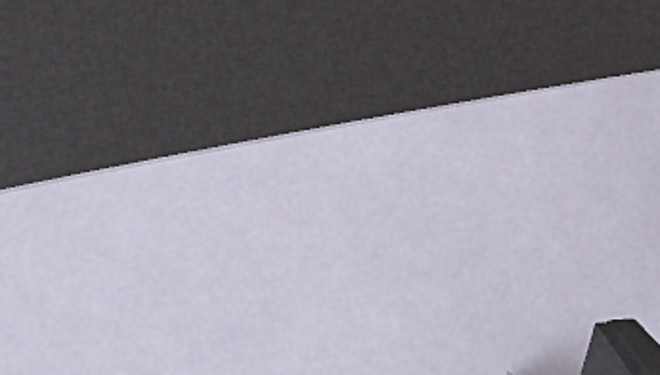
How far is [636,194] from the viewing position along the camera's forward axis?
285 mm

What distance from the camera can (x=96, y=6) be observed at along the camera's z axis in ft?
3.417

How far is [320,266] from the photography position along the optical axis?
0.787 feet

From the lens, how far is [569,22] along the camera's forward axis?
4.271 feet

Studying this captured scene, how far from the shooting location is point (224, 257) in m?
0.231
